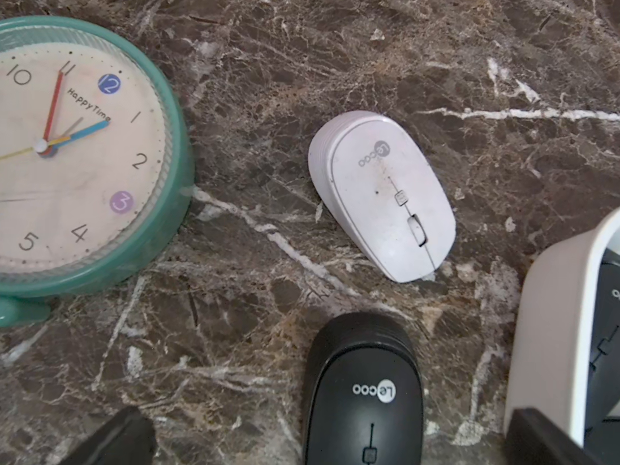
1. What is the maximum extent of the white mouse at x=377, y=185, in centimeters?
9.7
